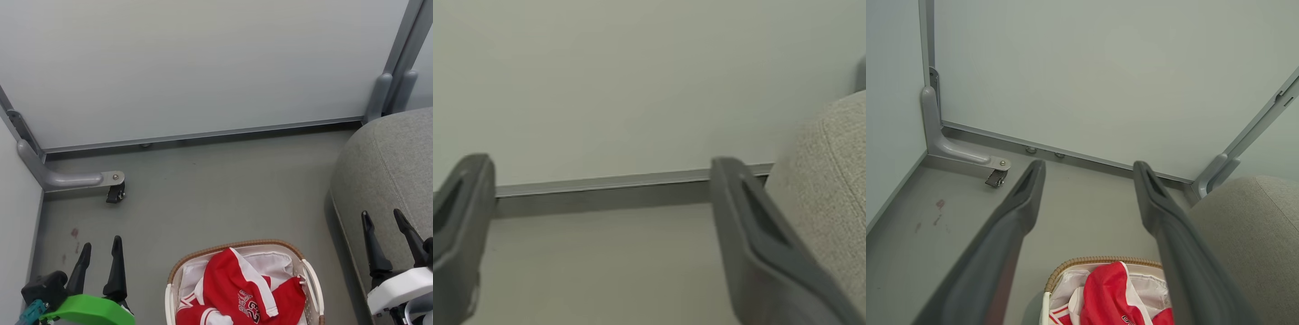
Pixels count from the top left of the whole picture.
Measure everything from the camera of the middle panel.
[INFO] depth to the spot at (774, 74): 0.703 metres
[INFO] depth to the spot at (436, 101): 0.693 metres
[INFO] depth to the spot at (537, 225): 0.826 metres
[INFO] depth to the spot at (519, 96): 0.697 metres
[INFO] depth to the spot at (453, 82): 0.678 metres
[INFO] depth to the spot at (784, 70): 0.700 metres
